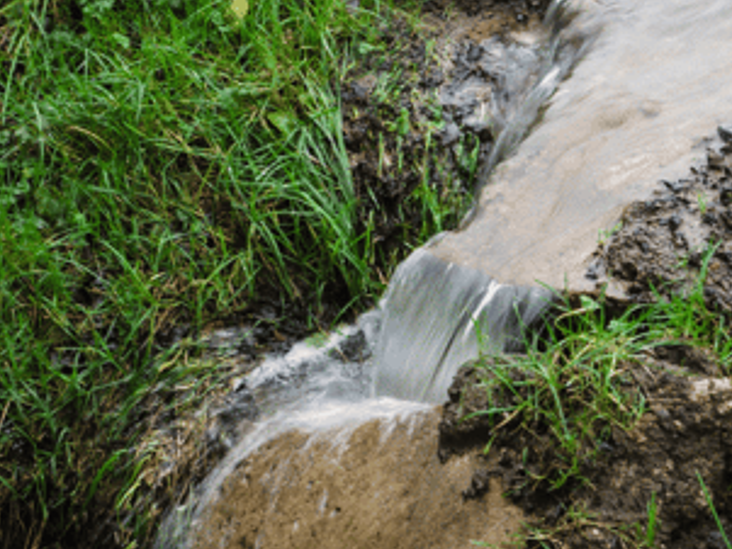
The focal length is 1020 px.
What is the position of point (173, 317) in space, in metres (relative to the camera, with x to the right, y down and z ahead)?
(-0.61, 0.14, 3.45)

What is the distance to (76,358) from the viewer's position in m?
3.33

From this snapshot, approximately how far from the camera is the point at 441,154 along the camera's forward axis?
362 centimetres

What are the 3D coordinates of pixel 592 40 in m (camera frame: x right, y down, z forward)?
(0.83, -0.86, 3.71)

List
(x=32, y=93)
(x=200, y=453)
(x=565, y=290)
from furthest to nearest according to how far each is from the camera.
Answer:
(x=32, y=93)
(x=200, y=453)
(x=565, y=290)

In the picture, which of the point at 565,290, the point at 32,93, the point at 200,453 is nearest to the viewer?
the point at 565,290

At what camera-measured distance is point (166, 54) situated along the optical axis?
3694 millimetres

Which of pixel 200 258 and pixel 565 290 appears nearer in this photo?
pixel 565 290

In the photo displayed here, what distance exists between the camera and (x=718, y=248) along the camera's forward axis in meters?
2.68

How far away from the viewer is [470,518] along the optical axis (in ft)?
7.84

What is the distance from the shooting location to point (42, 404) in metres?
3.27

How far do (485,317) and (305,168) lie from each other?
0.94 metres

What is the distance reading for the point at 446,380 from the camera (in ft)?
9.83

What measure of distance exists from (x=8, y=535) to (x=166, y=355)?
2.35 feet

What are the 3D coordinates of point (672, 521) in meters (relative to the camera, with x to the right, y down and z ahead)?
(0.69, 0.56, 2.19)

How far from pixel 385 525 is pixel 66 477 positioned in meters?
1.18

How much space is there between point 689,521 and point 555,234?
1050 millimetres

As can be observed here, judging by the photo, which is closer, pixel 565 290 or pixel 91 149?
pixel 565 290

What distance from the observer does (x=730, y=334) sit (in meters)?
2.51

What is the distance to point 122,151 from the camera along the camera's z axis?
11.8 feet

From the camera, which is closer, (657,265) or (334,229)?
(657,265)

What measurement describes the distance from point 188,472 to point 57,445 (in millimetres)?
425

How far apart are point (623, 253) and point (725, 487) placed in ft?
2.54
